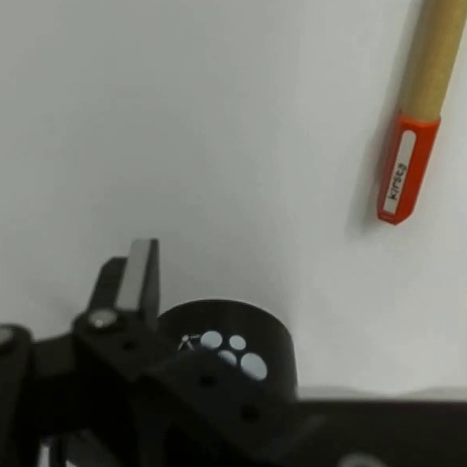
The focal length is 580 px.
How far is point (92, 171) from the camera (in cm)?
25.0
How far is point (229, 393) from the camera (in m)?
0.09
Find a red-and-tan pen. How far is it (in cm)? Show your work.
Location: (407, 144)
Edge pixels: (409, 57), (452, 68)
Apparent size = √((452 - 409)² + (68 - 57)²) = 44 px
True size ≈ 1.5 cm
Depth = focal length · true size / apparent size = 580 · 1.5 / 44 = 19.8 cm
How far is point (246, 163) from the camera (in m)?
0.24
